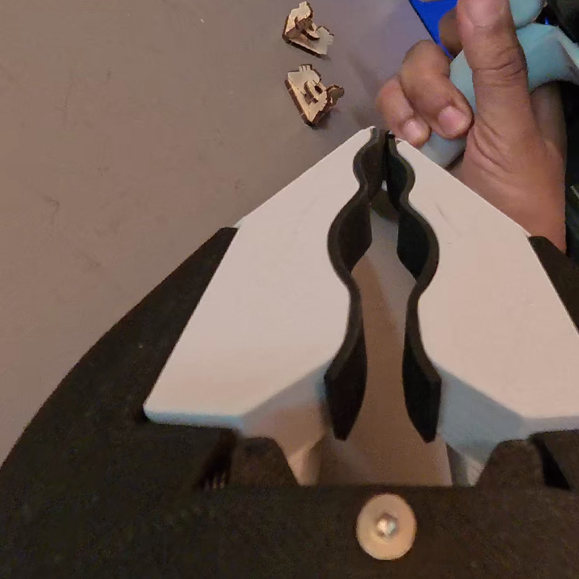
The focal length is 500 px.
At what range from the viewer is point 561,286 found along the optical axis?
0.256ft

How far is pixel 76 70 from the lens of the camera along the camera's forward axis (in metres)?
0.171

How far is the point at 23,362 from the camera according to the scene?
0.427ft

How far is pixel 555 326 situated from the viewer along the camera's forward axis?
7.3 centimetres

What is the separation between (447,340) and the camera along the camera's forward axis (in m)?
0.074

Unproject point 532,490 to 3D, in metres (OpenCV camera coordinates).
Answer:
(0.028, 0.022, 0.057)

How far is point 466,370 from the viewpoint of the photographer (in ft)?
0.230

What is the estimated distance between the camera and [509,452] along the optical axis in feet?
0.200

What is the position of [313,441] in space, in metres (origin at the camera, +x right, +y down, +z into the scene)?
(0.005, 0.021, 0.080)

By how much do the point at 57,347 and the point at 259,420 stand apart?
3.19 inches

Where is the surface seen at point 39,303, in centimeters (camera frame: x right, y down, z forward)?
(-5.7, 0.1, 13.7)

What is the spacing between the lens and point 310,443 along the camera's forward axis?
8.0cm

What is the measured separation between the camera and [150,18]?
204mm
